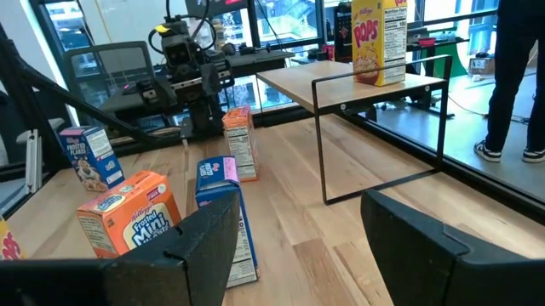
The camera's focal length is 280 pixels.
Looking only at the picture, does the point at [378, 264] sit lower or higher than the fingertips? The point at [378, 264] is lower in the picture.
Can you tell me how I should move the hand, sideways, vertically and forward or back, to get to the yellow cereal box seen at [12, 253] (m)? It needs 0.277 meters to the left, 0.134 meters down and 0.126 meters forward.
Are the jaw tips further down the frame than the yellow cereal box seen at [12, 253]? No.
